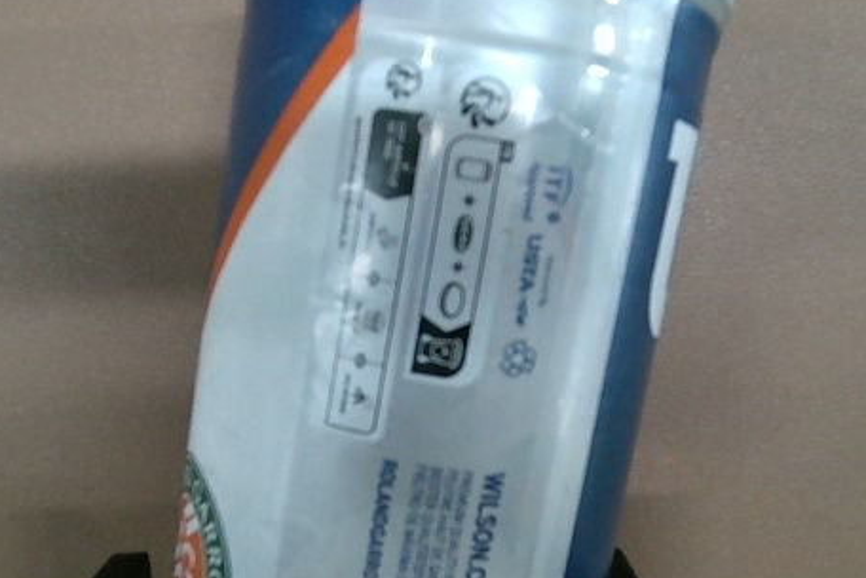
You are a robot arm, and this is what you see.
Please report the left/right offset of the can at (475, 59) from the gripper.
1.7 centimeters to the right.
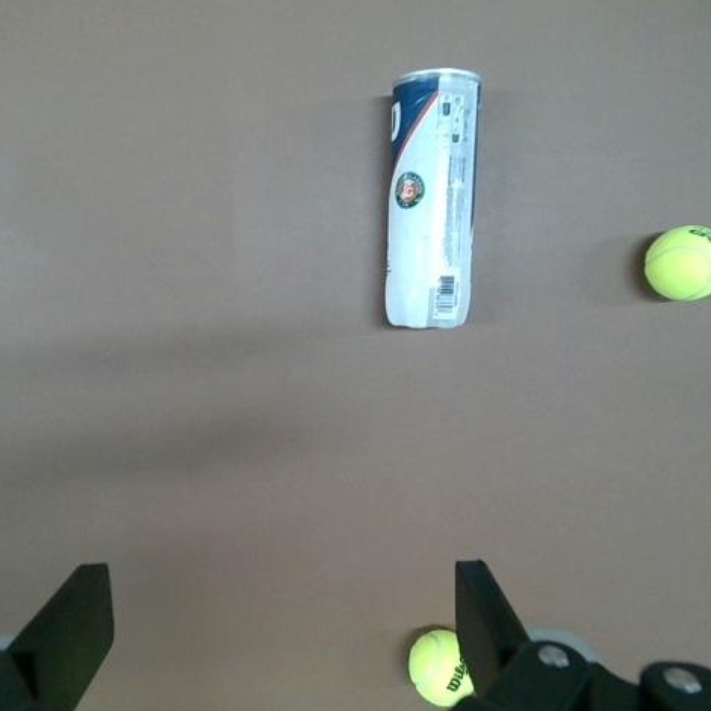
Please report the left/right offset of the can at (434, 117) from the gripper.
10.4 centimeters to the right.
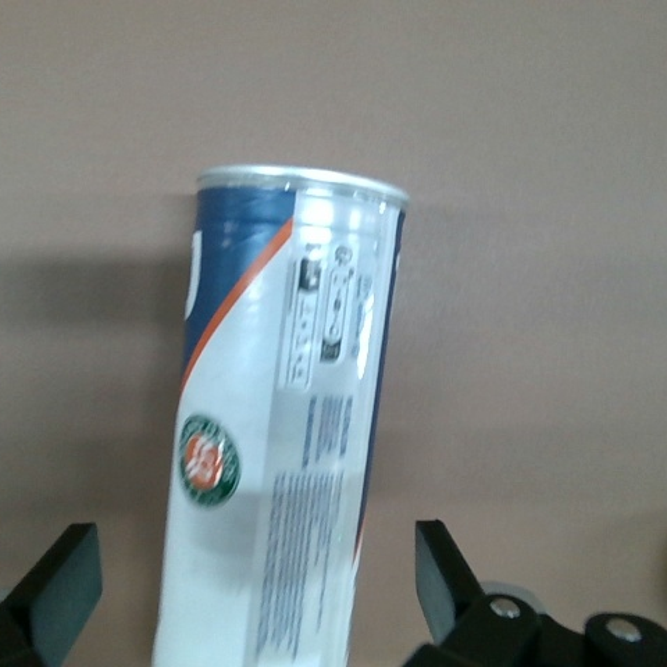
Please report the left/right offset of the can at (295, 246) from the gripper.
1.1 centimeters to the right.
